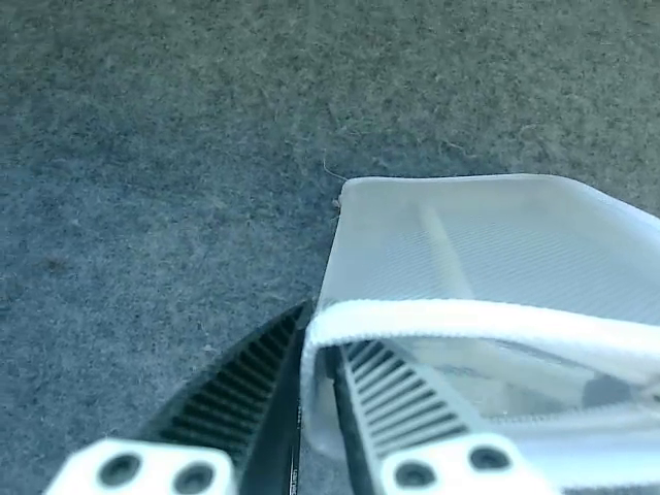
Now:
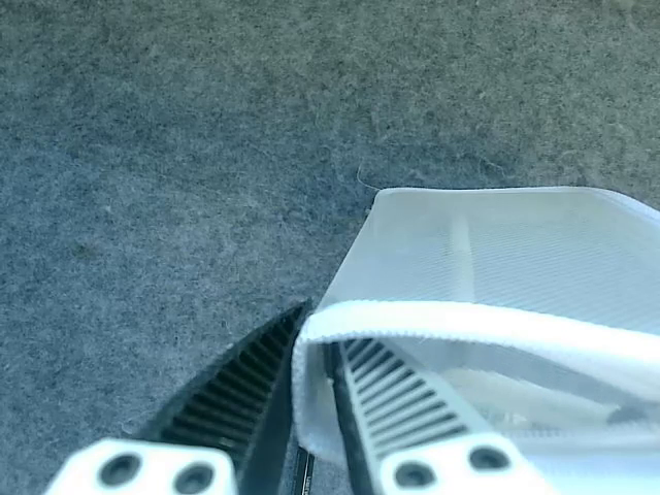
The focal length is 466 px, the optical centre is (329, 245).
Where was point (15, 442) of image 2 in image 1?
[2, 462]
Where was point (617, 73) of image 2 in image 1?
[569, 45]
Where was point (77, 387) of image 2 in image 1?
[59, 401]
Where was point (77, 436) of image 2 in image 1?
[63, 450]
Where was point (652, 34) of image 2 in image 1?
[600, 3]
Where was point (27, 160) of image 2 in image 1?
out of view
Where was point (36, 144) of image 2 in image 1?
out of view
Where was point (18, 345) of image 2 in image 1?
out of view
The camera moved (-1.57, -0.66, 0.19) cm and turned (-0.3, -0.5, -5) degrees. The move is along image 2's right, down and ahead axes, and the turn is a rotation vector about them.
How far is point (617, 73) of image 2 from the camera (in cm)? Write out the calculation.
Match in image 1: (569, 45)
Lens distortion: small
Corrected for the turn = (569, 45) rotated by (0.3, 0.5, 5) degrees = (591, 63)
Disparity in x = 591 − 617 = -26 px
Pixels from centre = 591 − 329 = 262 px
Depth = (focal length × move right − pixels from centre × move ahead) / disparity = (466 × (-1.57) − 262 × 0.19) / (-26) = (-731.62 − 49.78) / (-26) = -781.4 / (-26) = 30.1 cm
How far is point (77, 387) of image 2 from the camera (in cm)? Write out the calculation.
Match in image 1: (59, 401)
Lens distortion: small
Corrected for the turn = (59, 401) rotated by (0.3, 0.5, 5) degrees = (52, 374)
Disparity in x = 52 − 77 = -25 px
Pixels from centre = 52 − 329 = -277 px
Depth = (focal length × move right − pixels from centre × move ahead) / disparity = (466 × (-1.57) − (-277) × 0.19) / (-25) = (-731.62 − (-52.63)) / (-25) = -678.99 / (-25) = 27.2 cm
